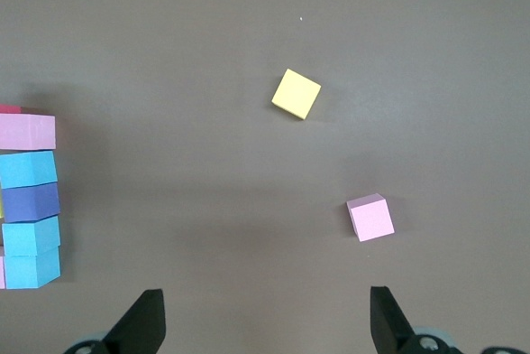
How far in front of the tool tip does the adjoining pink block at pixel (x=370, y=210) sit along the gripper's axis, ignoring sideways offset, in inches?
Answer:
16.3
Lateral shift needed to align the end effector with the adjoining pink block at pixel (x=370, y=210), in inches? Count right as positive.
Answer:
5.8
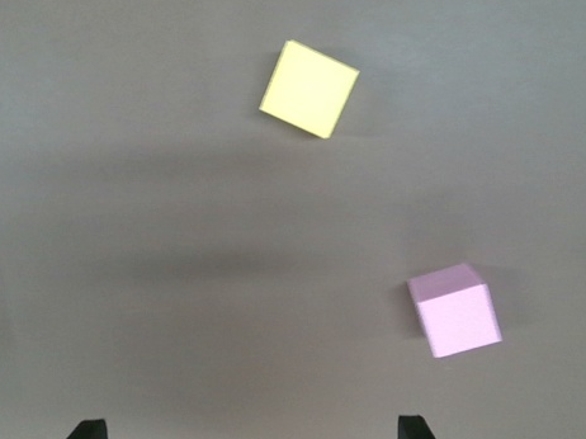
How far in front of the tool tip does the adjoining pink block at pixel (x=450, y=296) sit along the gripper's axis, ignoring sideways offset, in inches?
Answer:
10.9
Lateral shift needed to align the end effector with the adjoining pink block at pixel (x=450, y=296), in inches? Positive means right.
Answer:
6.4
